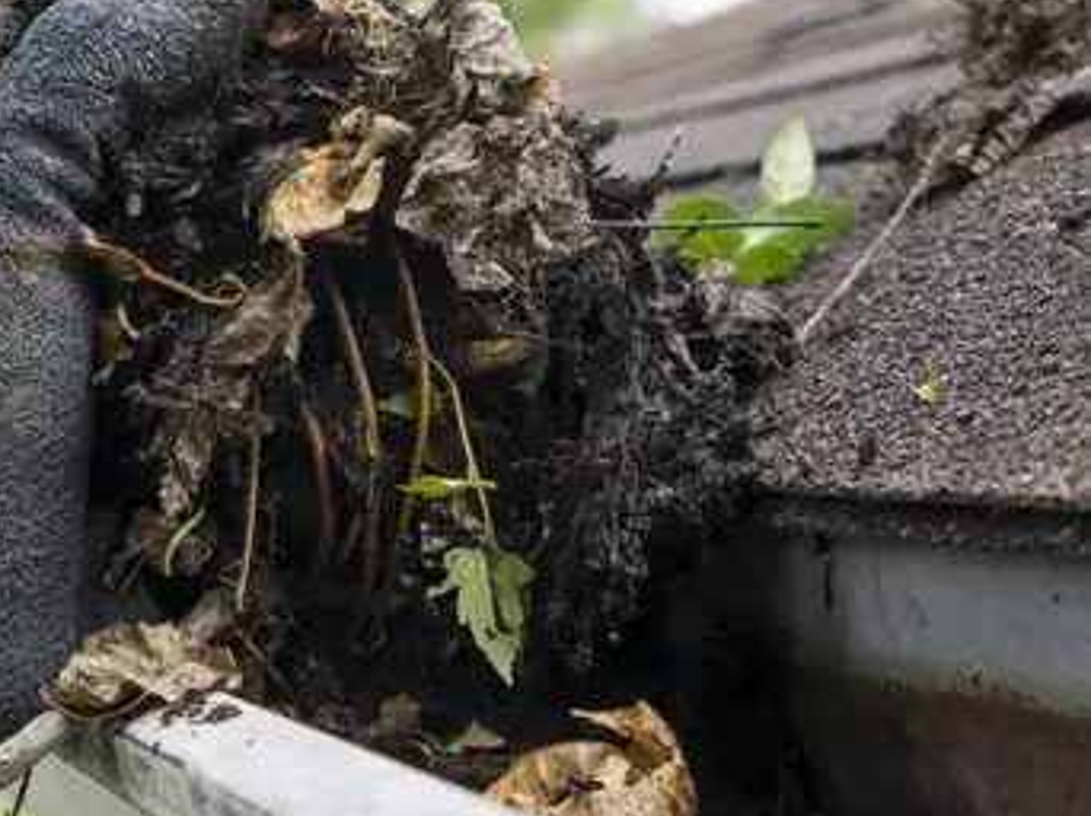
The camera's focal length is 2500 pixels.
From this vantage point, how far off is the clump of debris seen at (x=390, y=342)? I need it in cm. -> 47.8 cm.
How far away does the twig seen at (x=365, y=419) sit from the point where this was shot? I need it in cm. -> 47.0 cm.
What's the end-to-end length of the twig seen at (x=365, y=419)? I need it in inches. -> 2.4 in.
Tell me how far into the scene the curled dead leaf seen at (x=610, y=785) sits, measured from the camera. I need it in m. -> 0.440 m.
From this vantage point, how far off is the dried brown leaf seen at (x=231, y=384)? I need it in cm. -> 46.2 cm.
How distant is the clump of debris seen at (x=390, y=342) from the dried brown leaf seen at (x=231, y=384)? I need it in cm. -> 3.4 cm.
